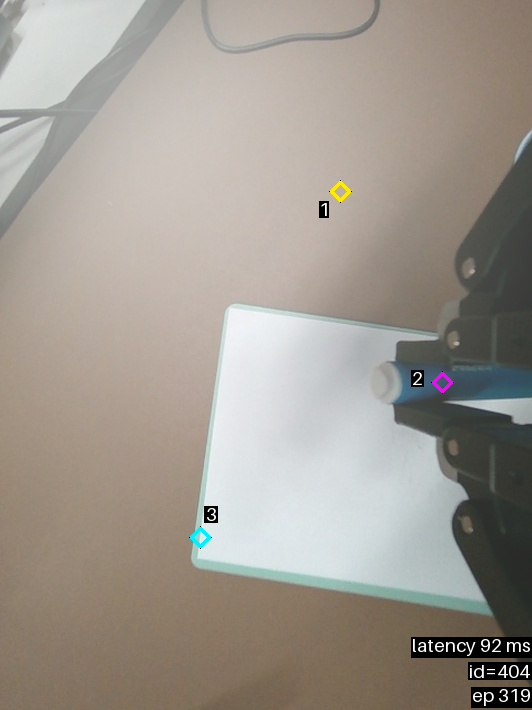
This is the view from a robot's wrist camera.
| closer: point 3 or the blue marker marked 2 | the blue marker marked 2 |
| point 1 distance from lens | 33.2cm |
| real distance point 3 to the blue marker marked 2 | 27.4cm |
